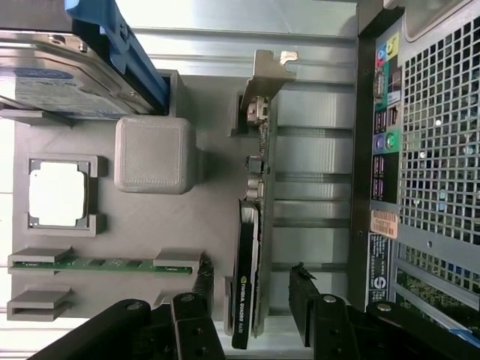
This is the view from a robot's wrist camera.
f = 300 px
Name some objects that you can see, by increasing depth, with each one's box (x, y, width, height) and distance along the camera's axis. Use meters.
1. gray plastic box: [114, 116, 84, 78]; 0.109 m
2. hard drive: [0, 0, 170, 120]; 0.115 m
3. hard drive: [232, 200, 28, 150]; 0.178 m
4. green RAM stick: [13, 256, 180, 18]; 0.230 m

